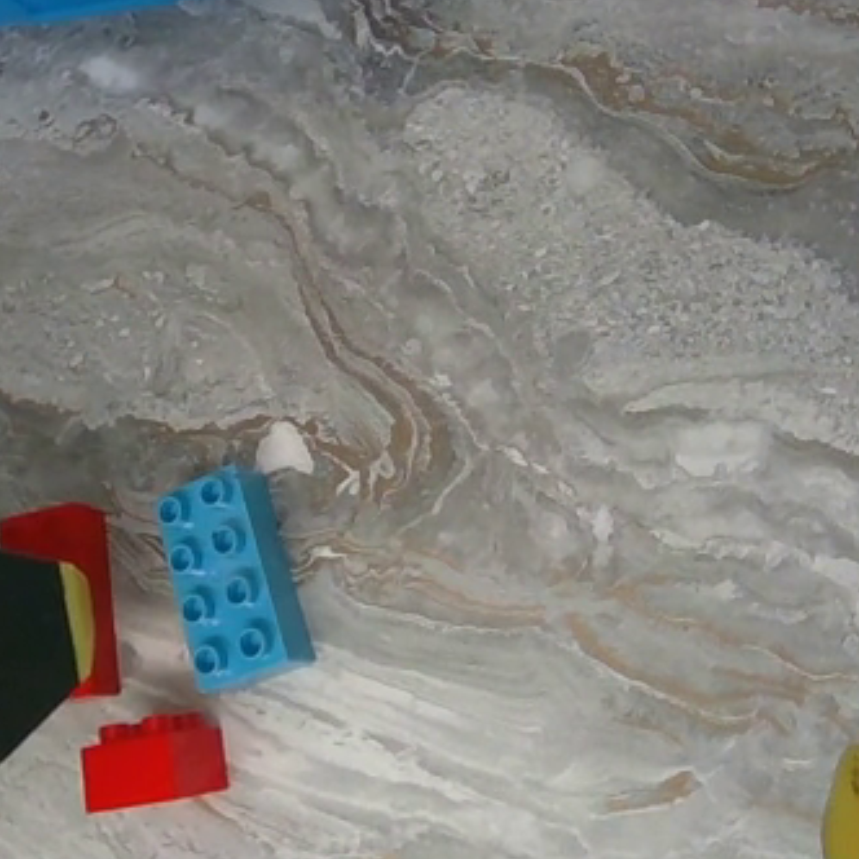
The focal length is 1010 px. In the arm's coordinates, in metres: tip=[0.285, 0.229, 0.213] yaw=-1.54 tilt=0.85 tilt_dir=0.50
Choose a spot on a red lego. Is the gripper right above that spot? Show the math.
Red lego: pixel (166, 756)
Where the gripper would land: (677, 744)
Gap right in the picture ≈ -0.137 m
Gap up in the picture ≈ -0.002 m
Picture right, in the arm's axes = (cos(yaw), sin(yaw)) = (cos(-1.54), sin(-1.54)) = (0.031, -1.000)
Picture up, in the arm's axes = (-sin(yaw), cos(yaw)) = (1.000, 0.031)
Move = gap right * picture right + gap up * picture up = -0.137 * (0.031, -1.000) + (-0.002) * (1.000, 0.031) = (-0.006, 0.137) m
Goal = tip + move = (0.285, 0.229) + (-0.006, 0.137) = (0.279, 0.366) m
Distance to move = sqrt((-0.006)^2 + 0.137^2) = 0.137 m
Lined up (within 0.02 m)? 0.137 >= 0.02, so no
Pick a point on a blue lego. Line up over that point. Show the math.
Blue lego: pixel (228, 562)
Where the gripper would land: (677, 744)
Gap right in the picture ≈ -0.122 m
Gap up in the picture ≈ 0.055 m
Picture right, in the arm's axes = (cos(yaw), sin(yaw)) = (cos(-1.54), sin(-1.54)) = (0.031, -1.000)
Picture up, in the arm's axes = (-sin(yaw), cos(yaw)) = (1.000, 0.031)
Move = gap right * picture right + gap up * picture up = -0.122 * (0.031, -1.000) + 0.055 * (1.000, 0.031) = (0.051, 0.124) m
Goal = tip + move = (0.285, 0.229) + (0.051, 0.124) = (0.336, 0.353) m
Distance to move = sqrt(0.051^2 + 0.124^2) = 0.134 m
Lined up before the move (within 0.02 m)? 0.134 >= 0.02, so no
